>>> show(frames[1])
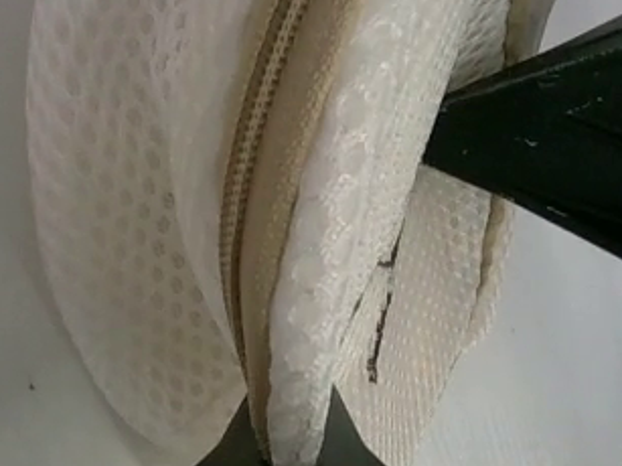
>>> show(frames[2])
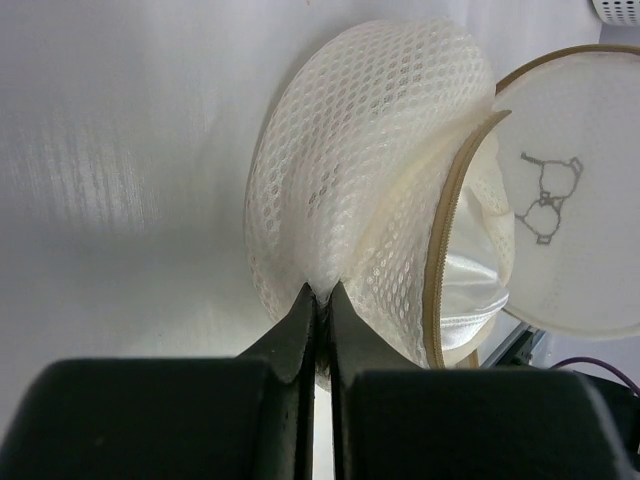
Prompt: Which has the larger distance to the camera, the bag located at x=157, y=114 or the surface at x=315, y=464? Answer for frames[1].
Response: the bag located at x=157, y=114

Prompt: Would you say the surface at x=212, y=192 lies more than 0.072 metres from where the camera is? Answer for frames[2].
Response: yes

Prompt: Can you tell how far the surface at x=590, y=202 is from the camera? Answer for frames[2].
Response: 0.202 metres

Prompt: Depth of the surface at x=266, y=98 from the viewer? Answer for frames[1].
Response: 0.102 metres

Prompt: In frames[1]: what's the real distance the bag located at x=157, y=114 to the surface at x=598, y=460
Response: 0.355 metres

